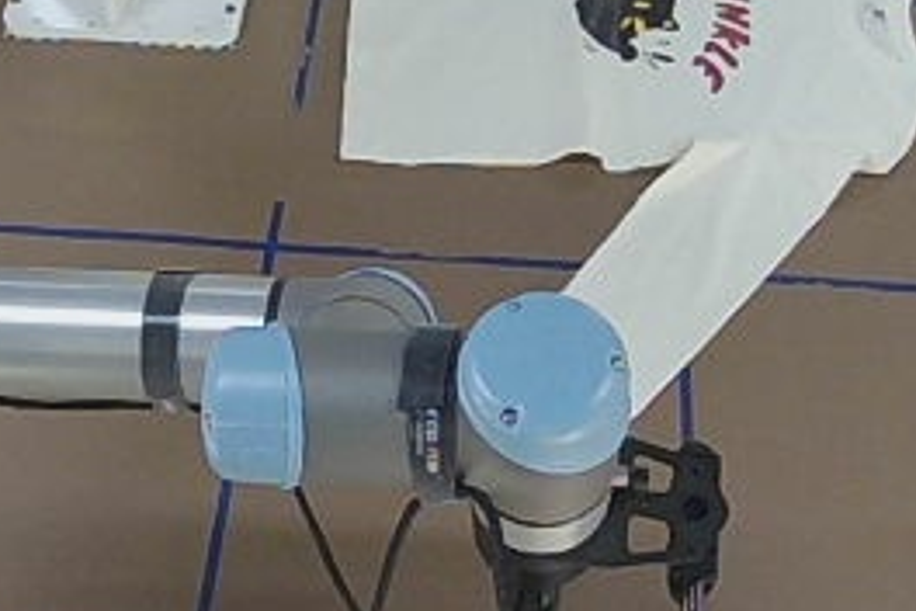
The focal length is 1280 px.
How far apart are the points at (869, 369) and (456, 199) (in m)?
0.426
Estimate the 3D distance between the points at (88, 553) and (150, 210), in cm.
36.4
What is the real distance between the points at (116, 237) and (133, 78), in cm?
21.9
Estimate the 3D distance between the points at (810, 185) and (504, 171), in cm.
30.8
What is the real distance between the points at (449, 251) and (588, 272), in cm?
13.6
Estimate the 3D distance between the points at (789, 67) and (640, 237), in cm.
29.2
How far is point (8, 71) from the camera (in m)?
1.387
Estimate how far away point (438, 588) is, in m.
1.050
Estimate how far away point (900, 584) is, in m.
1.056
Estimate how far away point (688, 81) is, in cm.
138.0
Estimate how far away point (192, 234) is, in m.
1.259
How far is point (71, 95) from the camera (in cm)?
136.5
